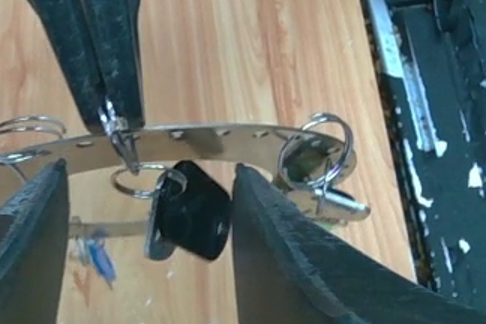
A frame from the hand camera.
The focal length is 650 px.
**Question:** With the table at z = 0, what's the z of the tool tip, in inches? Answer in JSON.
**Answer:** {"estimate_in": 10.6}

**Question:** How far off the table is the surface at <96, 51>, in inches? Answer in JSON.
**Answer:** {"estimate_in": 11.6}

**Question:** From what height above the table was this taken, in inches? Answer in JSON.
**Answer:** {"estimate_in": 16.1}

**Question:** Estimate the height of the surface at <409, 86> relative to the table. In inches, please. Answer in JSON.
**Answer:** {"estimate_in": 0.0}

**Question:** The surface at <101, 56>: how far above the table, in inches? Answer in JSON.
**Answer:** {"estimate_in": 11.6}

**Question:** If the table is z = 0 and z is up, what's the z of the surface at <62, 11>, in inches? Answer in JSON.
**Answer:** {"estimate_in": 11.9}

